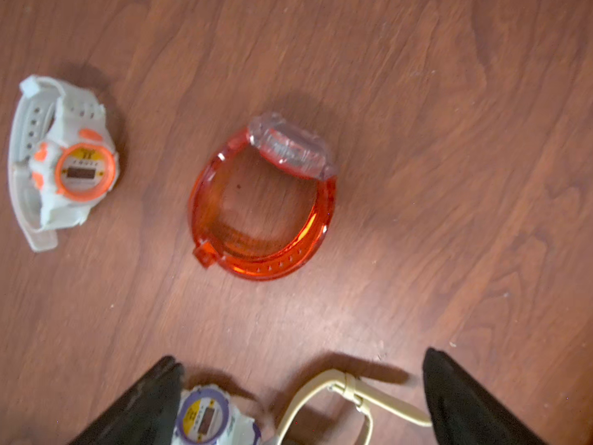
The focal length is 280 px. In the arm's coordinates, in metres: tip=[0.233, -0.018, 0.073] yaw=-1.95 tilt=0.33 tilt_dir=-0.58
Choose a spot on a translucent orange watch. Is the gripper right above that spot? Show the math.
Translucent orange watch: pixel (294, 150)
Where the gripper would land: (299, 281)
Error right in the picture ≈ -0.003 m
Error up in the picture ≈ 0.068 m
Picture right, in the arm's axes = (cos(yaw), sin(yaw)) = (cos(-1.95), sin(-1.95)) = (-0.370, -0.929)
Picture up, in the arm's axes = (-sin(yaw), cos(yaw)) = (0.929, -0.370)
Move = error right · picture right + error up · picture up = -0.003 · (-0.370, -0.929) + 0.068 · (0.929, -0.370) = (0.064, -0.022) m
Target = tip + move = (0.233, -0.018) + (0.064, -0.022) = (0.297, -0.040) m
Length of the move = √(0.064² + (-0.022)²) = 0.068 m
Lined up (within 0.02 m)? 0.068 ≥ 0.02, so no
